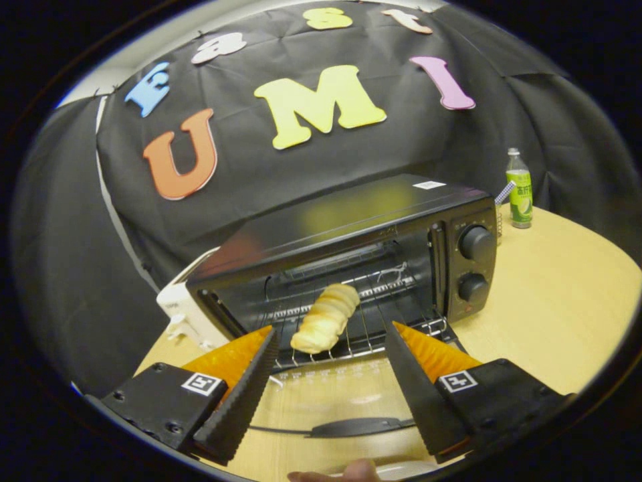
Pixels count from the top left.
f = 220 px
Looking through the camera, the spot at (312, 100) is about 0.549 meters away.
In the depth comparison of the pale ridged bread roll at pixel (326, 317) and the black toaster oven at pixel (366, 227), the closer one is the black toaster oven.
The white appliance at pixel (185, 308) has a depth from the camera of 0.273 meters.
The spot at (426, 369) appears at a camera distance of 0.076 meters.
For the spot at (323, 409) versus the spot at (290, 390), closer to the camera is the spot at (323, 409).
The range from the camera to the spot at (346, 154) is 0.581 meters.
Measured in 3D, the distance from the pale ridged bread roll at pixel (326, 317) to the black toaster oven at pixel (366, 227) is 0.111 meters.
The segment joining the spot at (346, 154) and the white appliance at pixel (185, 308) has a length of 0.576 meters.
